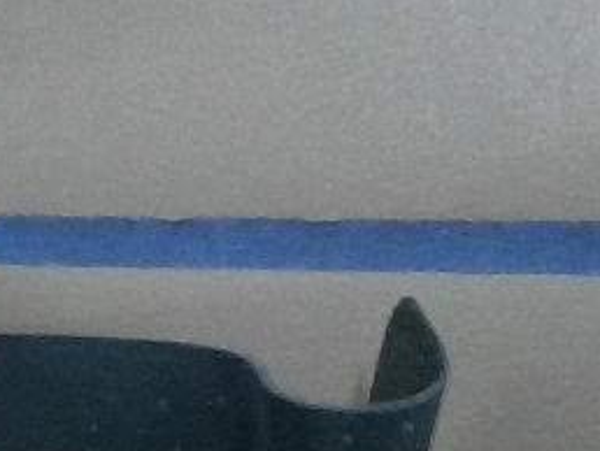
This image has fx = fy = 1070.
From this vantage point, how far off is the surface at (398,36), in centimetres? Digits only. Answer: 20.6
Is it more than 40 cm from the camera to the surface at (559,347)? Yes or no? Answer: no
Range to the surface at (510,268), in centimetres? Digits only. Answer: 20.1
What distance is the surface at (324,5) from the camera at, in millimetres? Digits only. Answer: 208
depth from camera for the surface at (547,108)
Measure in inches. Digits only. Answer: 8.0
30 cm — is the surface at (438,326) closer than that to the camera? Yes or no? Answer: yes
